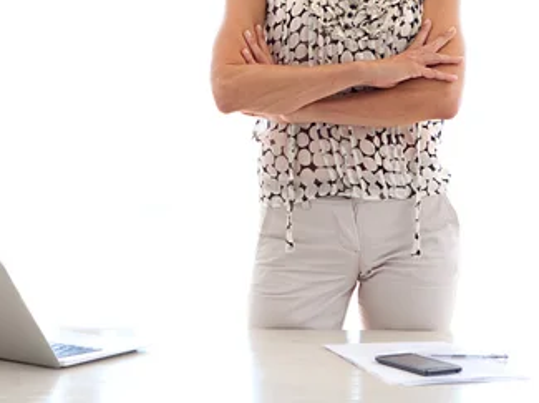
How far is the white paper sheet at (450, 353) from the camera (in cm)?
176.9
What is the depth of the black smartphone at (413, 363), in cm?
173.3
